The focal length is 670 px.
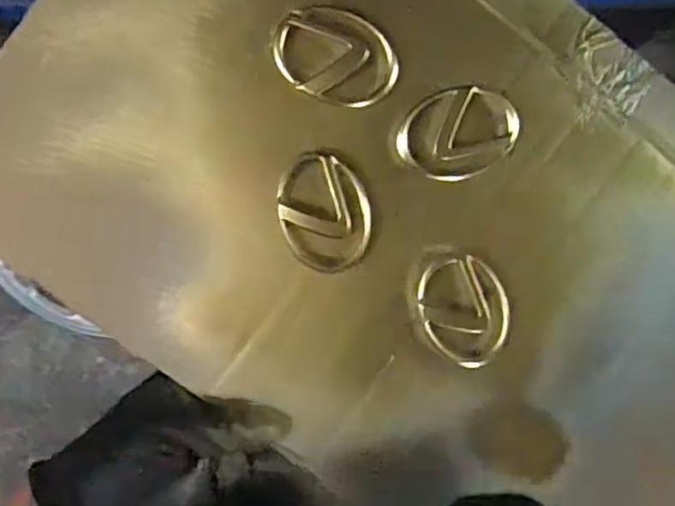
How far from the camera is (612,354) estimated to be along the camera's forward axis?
0.37 m

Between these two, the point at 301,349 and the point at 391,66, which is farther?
the point at 301,349

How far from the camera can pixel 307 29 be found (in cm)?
33.6

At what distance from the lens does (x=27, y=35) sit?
1.104ft

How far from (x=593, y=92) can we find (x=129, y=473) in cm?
31.9

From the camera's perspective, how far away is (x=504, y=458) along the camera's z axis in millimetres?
375

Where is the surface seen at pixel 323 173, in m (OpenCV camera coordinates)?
(-0.007, -0.041, 0.348)

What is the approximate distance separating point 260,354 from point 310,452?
0.198 feet

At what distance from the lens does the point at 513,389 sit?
14.81 inches

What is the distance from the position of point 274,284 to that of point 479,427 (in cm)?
14.1

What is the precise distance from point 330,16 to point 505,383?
220 millimetres

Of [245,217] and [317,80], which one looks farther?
[245,217]

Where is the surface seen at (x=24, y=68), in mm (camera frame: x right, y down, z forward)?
(-155, -91, 337)

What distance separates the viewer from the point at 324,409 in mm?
375

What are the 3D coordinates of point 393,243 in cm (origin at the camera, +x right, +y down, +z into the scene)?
(3.2, -0.5, 37.5)

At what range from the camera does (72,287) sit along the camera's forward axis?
14.19 inches

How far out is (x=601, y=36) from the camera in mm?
354

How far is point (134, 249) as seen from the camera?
0.37 m

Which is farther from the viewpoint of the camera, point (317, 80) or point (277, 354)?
point (277, 354)

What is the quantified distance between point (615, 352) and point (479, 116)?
0.15m

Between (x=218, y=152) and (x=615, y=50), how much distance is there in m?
0.22
